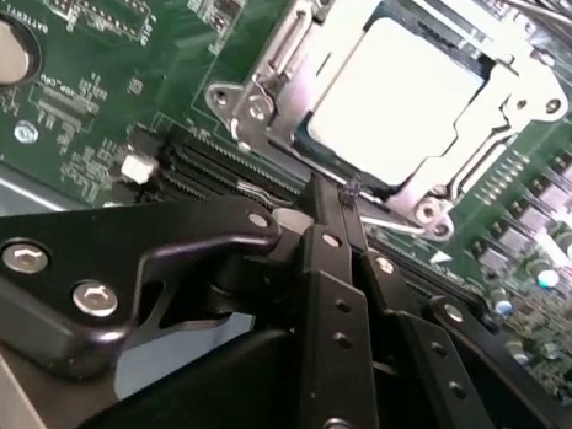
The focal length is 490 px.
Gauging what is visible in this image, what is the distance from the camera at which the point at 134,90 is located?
0.533 ft

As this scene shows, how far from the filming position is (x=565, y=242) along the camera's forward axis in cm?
17.9

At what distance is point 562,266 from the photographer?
18.8 cm

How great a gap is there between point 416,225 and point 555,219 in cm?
5.2

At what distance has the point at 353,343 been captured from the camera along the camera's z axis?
0.08 m

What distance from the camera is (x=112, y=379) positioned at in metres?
0.07

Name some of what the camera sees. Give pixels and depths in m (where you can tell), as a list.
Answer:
- thin wire locking lever (385,224)
- cpu cover (529,98): 0.154 m

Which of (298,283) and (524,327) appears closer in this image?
(298,283)

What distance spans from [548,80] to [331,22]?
0.237 feet

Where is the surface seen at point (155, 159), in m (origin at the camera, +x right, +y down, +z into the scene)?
(-0.042, -0.018, 0.158)

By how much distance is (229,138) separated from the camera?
0.554ft

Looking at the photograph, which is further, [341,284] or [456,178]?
[456,178]

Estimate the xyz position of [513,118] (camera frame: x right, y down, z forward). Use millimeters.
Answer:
(73, -31, 157)

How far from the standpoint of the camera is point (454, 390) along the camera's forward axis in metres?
0.08

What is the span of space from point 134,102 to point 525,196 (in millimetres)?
141

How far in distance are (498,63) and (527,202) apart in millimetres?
53

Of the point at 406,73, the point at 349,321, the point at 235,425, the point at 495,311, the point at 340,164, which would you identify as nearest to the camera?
the point at 235,425

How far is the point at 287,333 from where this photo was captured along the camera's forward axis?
0.09 meters
